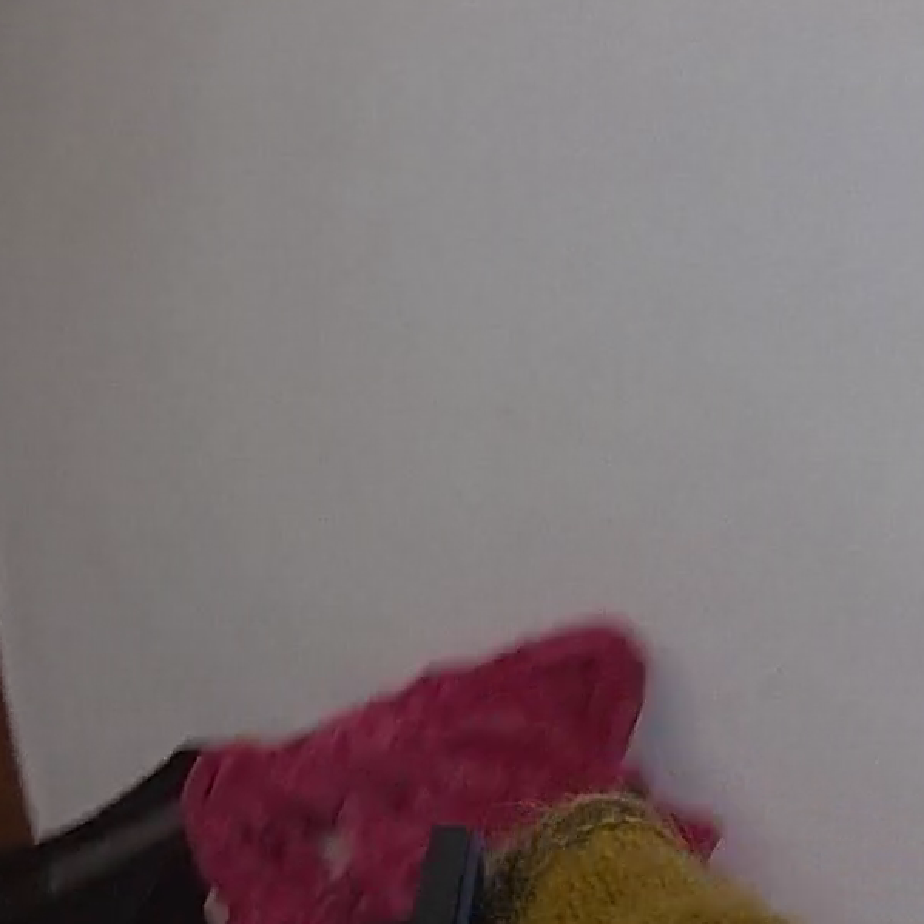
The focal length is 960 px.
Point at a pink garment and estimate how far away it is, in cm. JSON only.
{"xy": [313, 829], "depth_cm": 70.6}
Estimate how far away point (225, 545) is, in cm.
94.7
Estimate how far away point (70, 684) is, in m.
1.218
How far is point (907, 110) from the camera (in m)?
0.510
